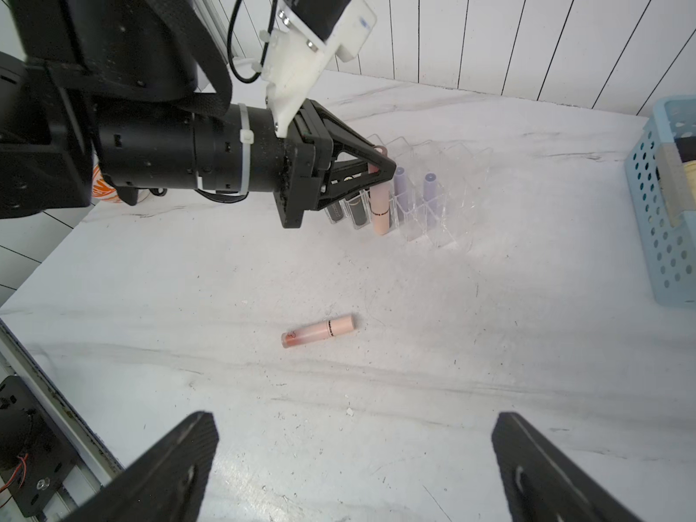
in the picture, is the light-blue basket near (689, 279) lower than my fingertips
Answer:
no
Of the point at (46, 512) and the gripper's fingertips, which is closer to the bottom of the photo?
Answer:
the point at (46, 512)
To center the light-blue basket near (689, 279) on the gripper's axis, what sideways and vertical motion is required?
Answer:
right by 32.1 cm, down by 5.3 cm
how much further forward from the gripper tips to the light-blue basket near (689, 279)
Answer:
18.4 cm
